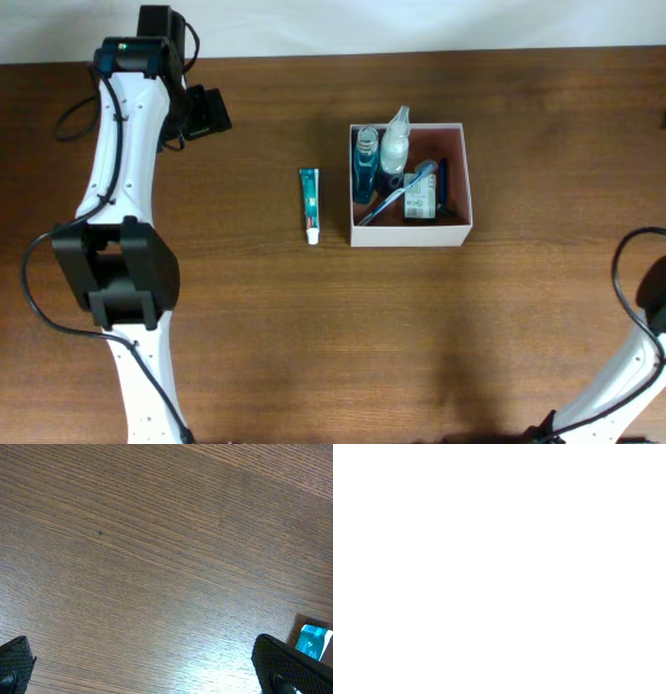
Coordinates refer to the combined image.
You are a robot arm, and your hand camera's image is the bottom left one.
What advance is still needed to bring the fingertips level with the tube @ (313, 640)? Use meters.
About 0.104 meters.

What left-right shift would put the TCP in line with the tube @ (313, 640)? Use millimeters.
Right by 169 millimeters.

